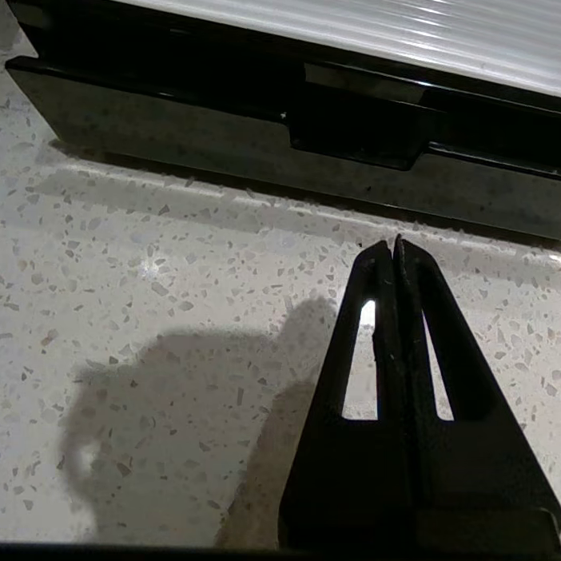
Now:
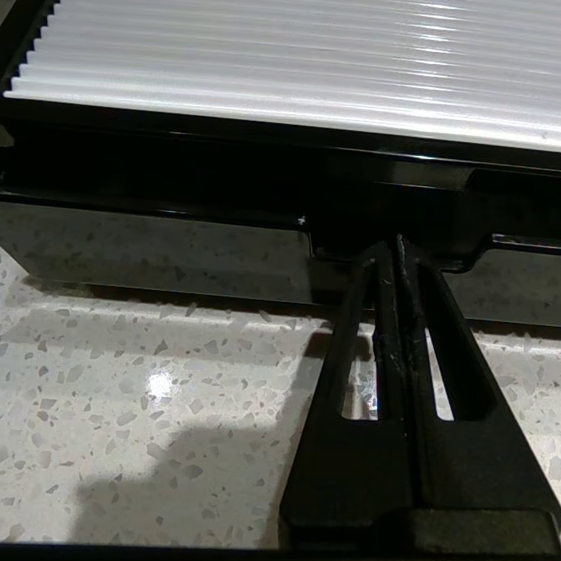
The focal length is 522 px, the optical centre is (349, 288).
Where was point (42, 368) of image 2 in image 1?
[68, 216]
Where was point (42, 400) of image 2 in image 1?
[69, 241]
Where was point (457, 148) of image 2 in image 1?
[410, 69]
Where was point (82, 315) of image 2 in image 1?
[100, 177]
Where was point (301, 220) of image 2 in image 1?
[283, 115]
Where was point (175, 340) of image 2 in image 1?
[176, 205]
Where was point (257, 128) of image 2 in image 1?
[254, 36]
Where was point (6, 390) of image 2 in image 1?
[40, 231]
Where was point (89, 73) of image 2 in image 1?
out of view
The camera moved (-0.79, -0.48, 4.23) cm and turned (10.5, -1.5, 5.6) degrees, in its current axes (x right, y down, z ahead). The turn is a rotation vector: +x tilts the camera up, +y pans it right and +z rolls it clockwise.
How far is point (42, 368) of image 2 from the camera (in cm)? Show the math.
Match in image 1: (68, 216)
Lens distortion: small
With the camera's turn undone = (68, 216) rotated by (-10.5, 1.5, -5.6) degrees = (85, 339)
Shift in x = 85 - 42 = 43 px
Pixels from centre = 85 - 349 = -264 px
Depth = (focal length * move right - pixels from centre * move ahead) / shift = (522 * (-0.79) - (-264) * 4.23) / 43 = (-412.38 - (-1116.72)) / 43 = 704.34 / 43 = 16.4 cm
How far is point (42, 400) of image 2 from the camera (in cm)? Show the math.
Match in image 1: (69, 241)
Lens distortion: small
With the camera's turn undone = (69, 241) rotated by (-10.5, 1.5, -5.6) degrees = (86, 363)
Shift in x = 86 - 42 = 44 px
Pixels from centre = 86 - 349 = -263 px
Depth = (focal length * move right - pixels from centre * move ahead) / shift = (522 * (-0.79) - (-263) * 4.23) / 44 = (-412.38 - (-1112.49)) / 44 = 700.11 / 44 = 15.9 cm
